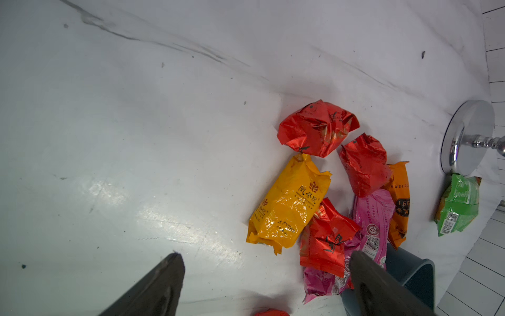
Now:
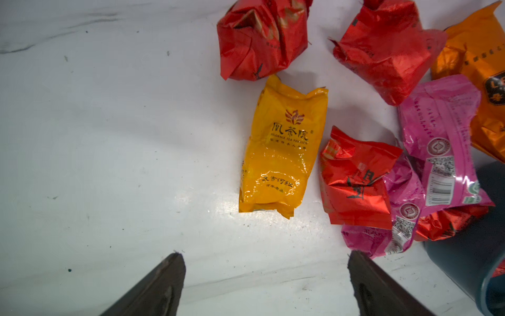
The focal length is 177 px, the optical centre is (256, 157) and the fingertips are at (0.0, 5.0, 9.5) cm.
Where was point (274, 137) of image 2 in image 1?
[297, 195]
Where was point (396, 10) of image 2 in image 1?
[377, 150]
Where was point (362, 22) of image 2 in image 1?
[358, 144]
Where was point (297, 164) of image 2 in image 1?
[302, 218]
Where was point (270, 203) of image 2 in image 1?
[268, 239]
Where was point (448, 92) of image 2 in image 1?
[382, 199]
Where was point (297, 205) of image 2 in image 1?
[289, 246]
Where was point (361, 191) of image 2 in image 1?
[333, 248]
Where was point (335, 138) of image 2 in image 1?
[324, 205]
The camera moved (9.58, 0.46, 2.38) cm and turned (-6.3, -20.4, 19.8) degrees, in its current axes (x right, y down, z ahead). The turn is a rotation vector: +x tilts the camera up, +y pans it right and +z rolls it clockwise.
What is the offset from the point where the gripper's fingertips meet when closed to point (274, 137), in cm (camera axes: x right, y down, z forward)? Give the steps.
Same point in image 1: (297, 195)
Lens distortion: small
Without the rotation = (297, 195) rotated by (6.3, 20.4, -19.8) degrees = (380, 149)
Parallax in x = 380 - 274 = 106 px
Pixels from centre = 380 - 256 = 124 px
Depth = (focal length · move right - pixels from centre · move ahead) / parallax = (177 · 9.58 - 124 · 2.38) / 106 = (1695.66 - 295.12) / 106 = 1400.54 / 106 = 13.2 cm
Right of the camera = (x - centre x) · depth / focal length = (274 - 256) · 13.2 / 177 = 1.3 cm
Down from the camera = (y - centre y) · depth / focal length = (137 - 157) · 13.2 / 177 = -1.5 cm
From the fingertips = (right, down, depth) - fingertips = (1.3, -1.5, 13.2) - (0.0, 5.0, 9.5) = (1.3, -6.5, 3.7) cm
Between the fingers? no
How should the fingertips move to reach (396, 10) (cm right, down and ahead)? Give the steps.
Same point in image 1: (377, 150)
Lens distortion: small
Without the rotation = (377, 150) rotated by (6.3, 20.4, -19.8) degrees = (491, 50)
Parallax in x = 491 - 396 = 95 px
Pixels from centre = 491 - 256 = 235 px
Depth = (focal length · move right - pixels from centre · move ahead) / parallax = (177 · 9.58 - 235 · 2.38) / 95 = (1695.66 - 559.3) / 95 = 1136.36 / 95 = 12.0 cm
Right of the camera ≈ 9.5 cm
Down from the camera ≈ -9.3 cm
From the fingertips = (right, down, depth) - fingertips = (9.5, -9.3, 12.0) - (0.0, 5.0, 9.5) = (9.5, -14.3, 2.5) cm
Between the fingers? no
